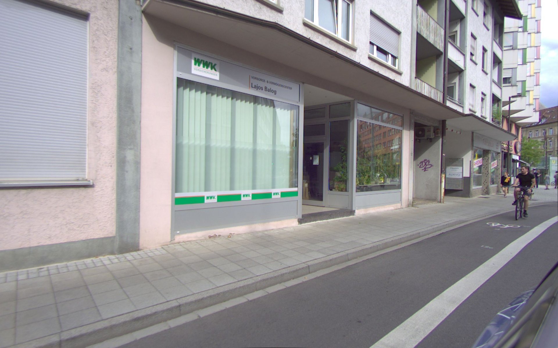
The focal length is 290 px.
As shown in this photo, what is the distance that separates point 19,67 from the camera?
374 cm

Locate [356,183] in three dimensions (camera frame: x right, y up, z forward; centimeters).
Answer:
(243, -38, 868)

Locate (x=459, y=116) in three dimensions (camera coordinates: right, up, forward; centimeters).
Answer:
(831, 237, 1304)

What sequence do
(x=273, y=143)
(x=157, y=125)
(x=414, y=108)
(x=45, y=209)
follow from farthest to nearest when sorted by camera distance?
(x=414, y=108) > (x=273, y=143) > (x=157, y=125) > (x=45, y=209)

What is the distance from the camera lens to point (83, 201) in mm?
4166

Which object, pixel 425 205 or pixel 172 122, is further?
pixel 425 205

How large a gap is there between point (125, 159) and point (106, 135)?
1.42 feet

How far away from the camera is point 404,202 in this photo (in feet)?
35.6

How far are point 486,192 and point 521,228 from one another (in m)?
12.8

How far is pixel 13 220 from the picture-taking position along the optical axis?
3647mm

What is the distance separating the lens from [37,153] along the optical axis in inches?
153

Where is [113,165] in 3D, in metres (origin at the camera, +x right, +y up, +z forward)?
(-2.47, 0.07, 4.40)

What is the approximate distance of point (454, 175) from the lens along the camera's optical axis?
17.1 m

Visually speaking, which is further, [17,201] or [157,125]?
[157,125]

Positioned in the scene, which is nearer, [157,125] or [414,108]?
[157,125]

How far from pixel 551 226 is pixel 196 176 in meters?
9.88

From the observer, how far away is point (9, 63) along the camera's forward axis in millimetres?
3675

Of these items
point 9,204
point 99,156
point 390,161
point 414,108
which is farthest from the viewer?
point 414,108

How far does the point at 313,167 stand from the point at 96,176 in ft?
36.7

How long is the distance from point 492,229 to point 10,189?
32.7 feet

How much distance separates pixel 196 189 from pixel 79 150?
6.33ft

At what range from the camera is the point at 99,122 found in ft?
14.1

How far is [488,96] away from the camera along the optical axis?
61.7ft
